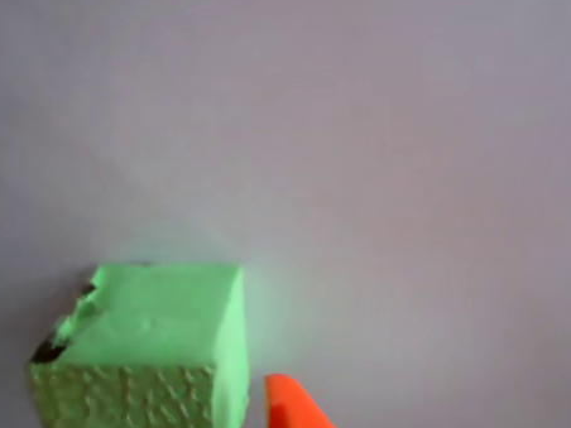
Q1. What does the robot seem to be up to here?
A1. It may be reaching for the green block, though one photo can't confirm that.

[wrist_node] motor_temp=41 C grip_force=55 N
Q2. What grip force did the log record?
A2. The log recorded a grip force of 55 N.

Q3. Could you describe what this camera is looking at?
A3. A green block with a textured front face and some dark, damaged-looking spots along its left edge sits on a plain, pale greyish surface. A bright orange tip, probably part of the gripper, pokes in at the bottom edge. The rest of the view is empty and a bit blurry.

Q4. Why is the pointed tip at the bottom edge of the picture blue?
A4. It isn't blue; the tip at the bottom edge is bright orange.

Q5. From this vantage point, how far off is the green block at (143, 388)?
A5. about 2.4 inches

